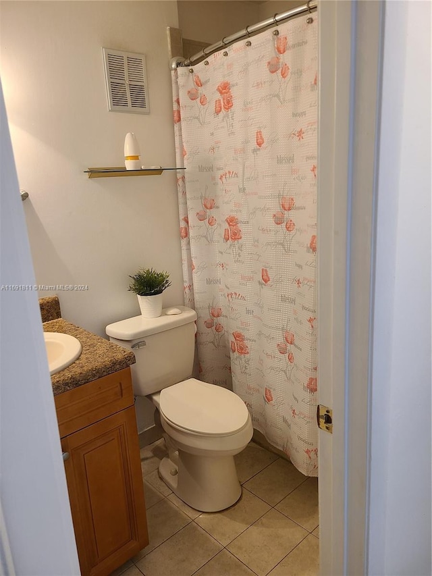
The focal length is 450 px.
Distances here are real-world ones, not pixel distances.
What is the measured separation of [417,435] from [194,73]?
1.80m

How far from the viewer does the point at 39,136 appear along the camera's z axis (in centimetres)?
180

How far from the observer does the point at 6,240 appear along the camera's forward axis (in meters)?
0.47

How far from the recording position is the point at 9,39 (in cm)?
168

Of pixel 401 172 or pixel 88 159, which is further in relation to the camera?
pixel 88 159

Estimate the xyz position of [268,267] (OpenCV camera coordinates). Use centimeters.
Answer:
(23, -9, 194)

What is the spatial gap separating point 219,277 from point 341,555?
4.79ft

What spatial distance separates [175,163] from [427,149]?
159 centimetres

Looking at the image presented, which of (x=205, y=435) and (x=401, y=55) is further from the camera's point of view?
(x=205, y=435)

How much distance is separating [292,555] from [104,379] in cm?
102

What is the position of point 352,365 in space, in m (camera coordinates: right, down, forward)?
(0.26, 0.15, 0.85)

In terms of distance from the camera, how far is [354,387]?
86cm

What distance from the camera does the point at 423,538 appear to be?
112cm

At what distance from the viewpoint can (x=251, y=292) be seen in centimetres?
208

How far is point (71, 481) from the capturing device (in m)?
1.42

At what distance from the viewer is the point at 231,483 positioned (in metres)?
1.99

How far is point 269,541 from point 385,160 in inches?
63.6

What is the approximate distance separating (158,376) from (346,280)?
143cm

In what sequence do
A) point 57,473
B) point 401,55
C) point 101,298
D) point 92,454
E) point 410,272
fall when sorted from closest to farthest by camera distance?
point 57,473 < point 401,55 < point 410,272 < point 92,454 < point 101,298

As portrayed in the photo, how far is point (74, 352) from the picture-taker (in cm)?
148

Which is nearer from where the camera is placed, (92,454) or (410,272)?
(410,272)

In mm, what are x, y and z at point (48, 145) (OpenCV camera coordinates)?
(-685, -584, 1834)

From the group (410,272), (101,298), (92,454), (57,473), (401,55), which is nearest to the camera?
(57,473)
